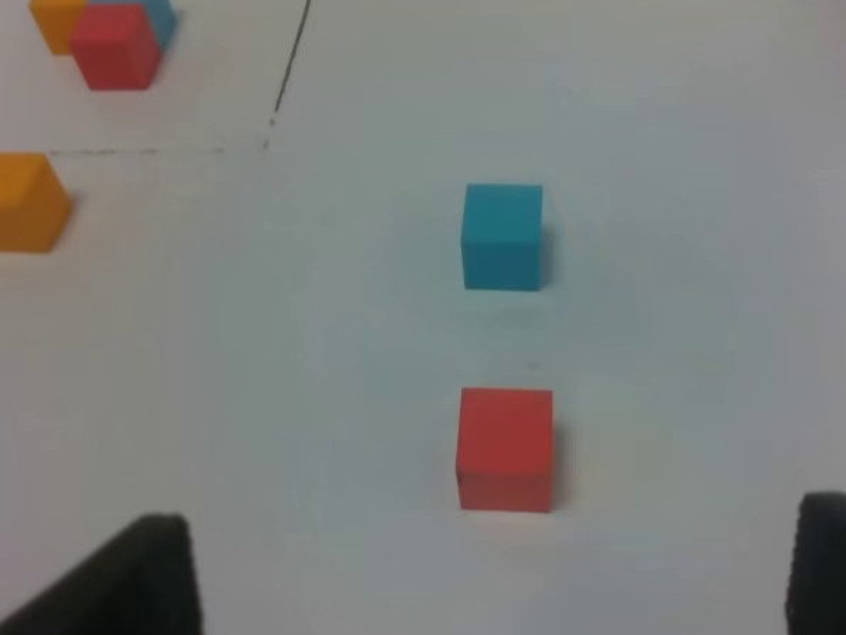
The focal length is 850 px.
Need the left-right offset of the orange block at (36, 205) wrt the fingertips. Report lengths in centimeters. Approximately 23.4 cm left.
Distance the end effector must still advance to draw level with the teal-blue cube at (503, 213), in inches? About 13.0 in, forward only.
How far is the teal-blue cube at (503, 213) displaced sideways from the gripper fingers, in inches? Should be 0.9 in right.
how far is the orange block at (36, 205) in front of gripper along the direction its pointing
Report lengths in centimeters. That'd be 37.2 cm.
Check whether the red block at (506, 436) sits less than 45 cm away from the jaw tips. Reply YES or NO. YES.
